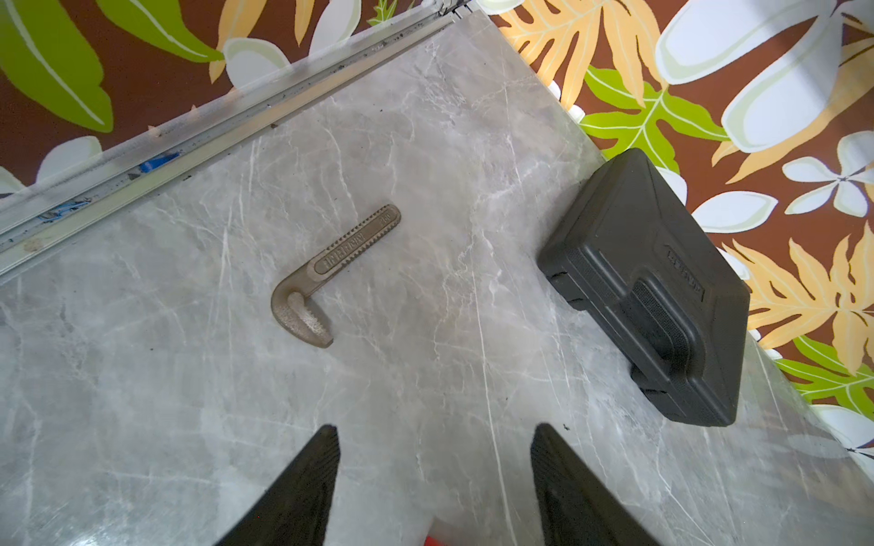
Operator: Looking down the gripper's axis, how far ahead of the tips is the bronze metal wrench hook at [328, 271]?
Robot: Approximately 13.5cm
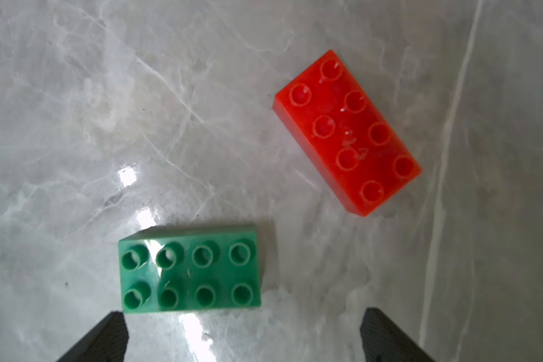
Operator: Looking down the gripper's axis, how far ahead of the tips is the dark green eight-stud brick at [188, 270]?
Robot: Approximately 2.4cm
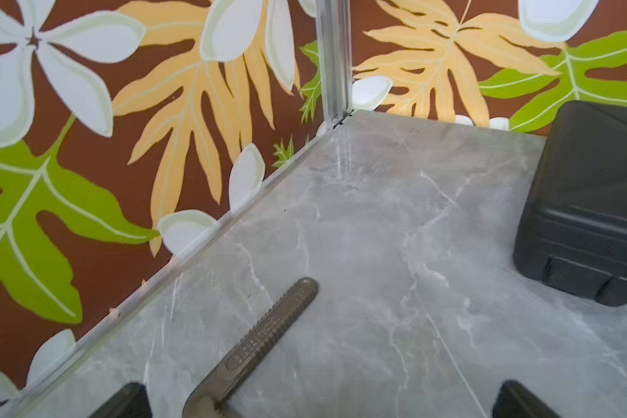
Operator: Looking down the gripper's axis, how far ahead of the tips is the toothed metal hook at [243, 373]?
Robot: Approximately 9.1cm
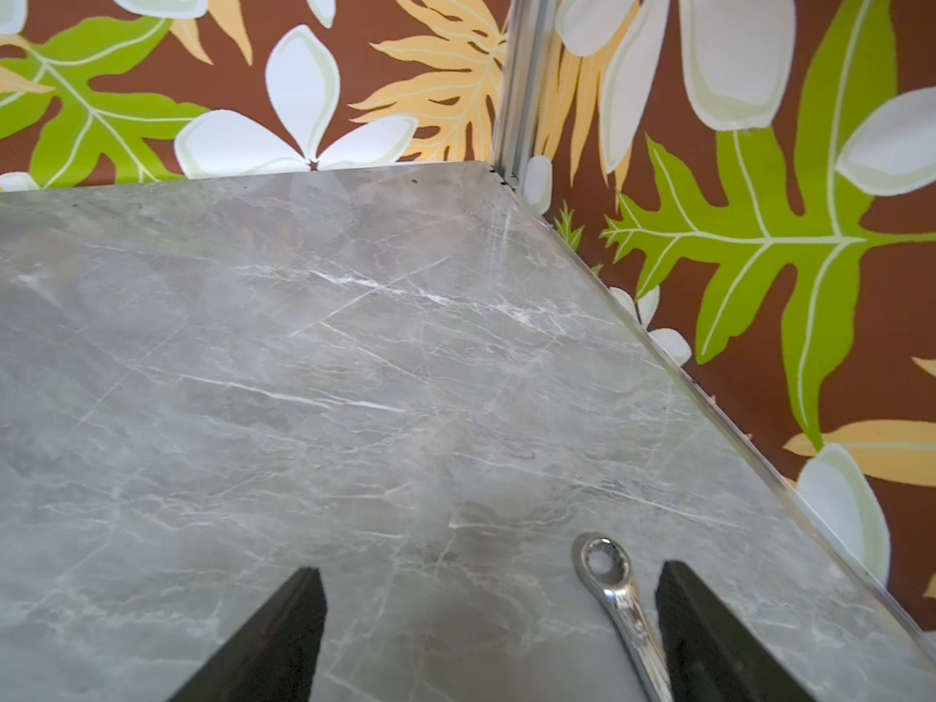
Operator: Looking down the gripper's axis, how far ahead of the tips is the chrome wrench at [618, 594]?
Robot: Approximately 5.8cm
